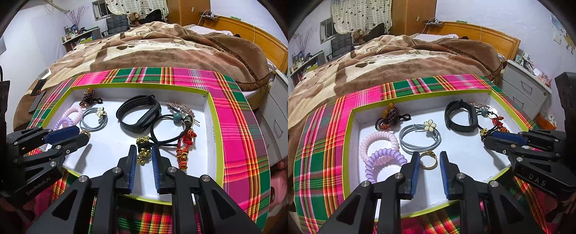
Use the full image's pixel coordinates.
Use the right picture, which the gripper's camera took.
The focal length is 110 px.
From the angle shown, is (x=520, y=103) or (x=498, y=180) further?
(x=520, y=103)

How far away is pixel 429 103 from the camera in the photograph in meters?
0.186

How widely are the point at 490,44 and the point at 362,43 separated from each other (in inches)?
79.68

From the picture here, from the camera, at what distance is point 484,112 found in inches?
7.71

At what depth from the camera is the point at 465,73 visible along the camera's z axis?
488 millimetres

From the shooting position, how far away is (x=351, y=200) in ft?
0.142

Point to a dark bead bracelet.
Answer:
[389, 118]

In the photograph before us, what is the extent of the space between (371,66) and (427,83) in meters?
0.427

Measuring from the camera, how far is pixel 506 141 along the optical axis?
117 millimetres

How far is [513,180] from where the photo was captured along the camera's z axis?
117 mm

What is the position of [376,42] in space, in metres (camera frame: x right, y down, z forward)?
(-0.572, -0.884, 0.813)

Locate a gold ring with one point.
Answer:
[428, 160]

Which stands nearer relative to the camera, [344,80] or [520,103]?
[344,80]

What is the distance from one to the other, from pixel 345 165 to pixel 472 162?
157 millimetres

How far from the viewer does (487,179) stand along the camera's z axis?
0.391 ft

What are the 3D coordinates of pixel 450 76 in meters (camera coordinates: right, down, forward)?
(0.058, -0.146, 0.304)

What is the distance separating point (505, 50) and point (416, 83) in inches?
44.53

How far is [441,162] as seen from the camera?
0.353 ft

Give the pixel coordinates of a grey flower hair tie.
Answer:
[420, 139]

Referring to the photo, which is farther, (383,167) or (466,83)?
(466,83)
